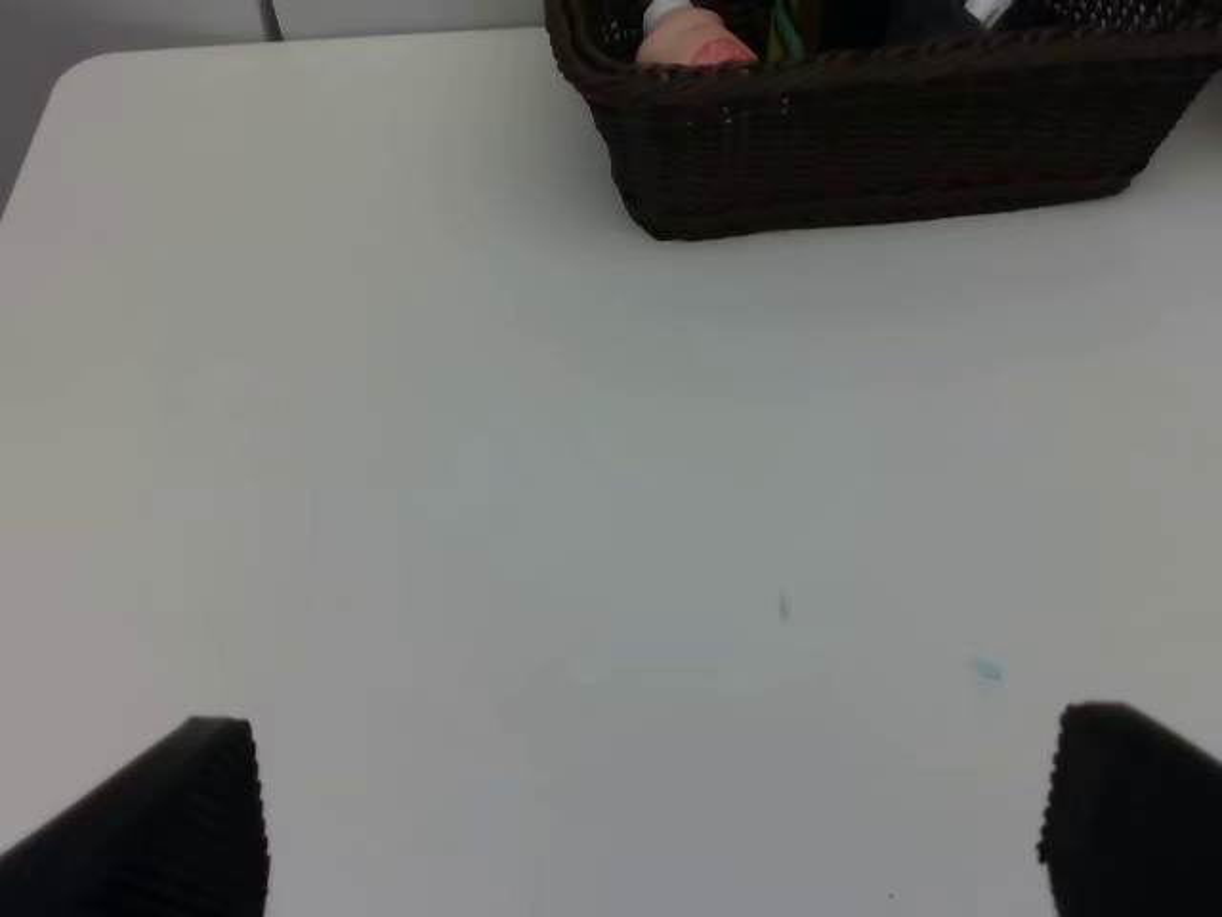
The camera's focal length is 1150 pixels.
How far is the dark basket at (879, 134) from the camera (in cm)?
47.0
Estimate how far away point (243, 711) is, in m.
0.381
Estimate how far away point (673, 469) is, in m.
0.443
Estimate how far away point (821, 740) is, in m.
0.375
